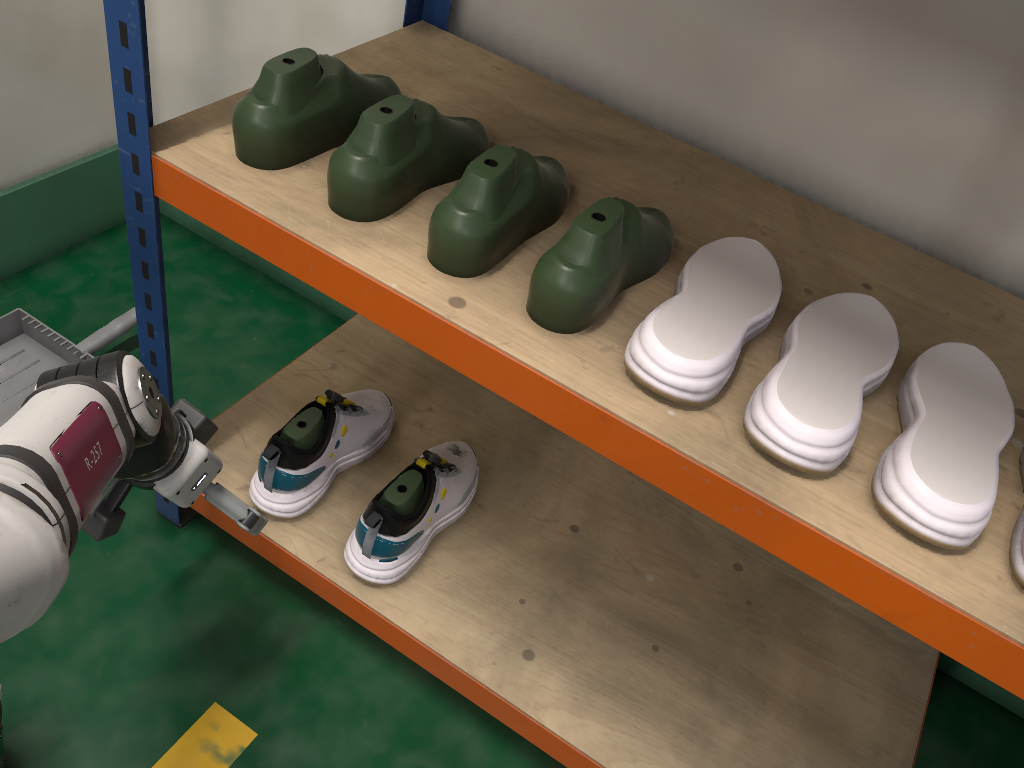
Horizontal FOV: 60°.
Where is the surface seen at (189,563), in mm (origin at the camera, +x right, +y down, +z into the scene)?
(-388, 216, 1063)

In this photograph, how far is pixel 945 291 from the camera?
854mm

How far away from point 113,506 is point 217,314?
0.70m

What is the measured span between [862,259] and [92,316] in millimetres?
1075

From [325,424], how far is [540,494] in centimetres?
29.2

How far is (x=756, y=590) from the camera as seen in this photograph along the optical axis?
1085 mm

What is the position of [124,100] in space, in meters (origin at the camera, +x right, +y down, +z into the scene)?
(-0.316, -0.231, 0.721)

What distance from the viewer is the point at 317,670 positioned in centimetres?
100.0

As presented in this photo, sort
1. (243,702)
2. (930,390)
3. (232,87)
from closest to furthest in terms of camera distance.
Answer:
(930,390)
(243,702)
(232,87)

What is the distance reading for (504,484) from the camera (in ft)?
3.69

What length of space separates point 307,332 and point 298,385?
24.3 cm

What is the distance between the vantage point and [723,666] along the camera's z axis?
1.00m

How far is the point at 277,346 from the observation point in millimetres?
1360

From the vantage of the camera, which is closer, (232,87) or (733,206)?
(733,206)

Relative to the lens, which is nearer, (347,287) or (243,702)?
(347,287)

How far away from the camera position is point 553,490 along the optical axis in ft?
3.72

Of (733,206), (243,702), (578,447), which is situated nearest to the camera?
(733,206)

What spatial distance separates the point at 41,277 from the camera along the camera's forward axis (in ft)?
4.46

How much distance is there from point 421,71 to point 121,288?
0.69m

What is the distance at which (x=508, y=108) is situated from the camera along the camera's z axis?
3.080 feet

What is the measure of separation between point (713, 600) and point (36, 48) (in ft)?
3.79

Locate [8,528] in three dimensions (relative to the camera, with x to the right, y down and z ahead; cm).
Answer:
(-22.2, 6.4, 39.0)

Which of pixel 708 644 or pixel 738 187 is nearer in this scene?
pixel 738 187
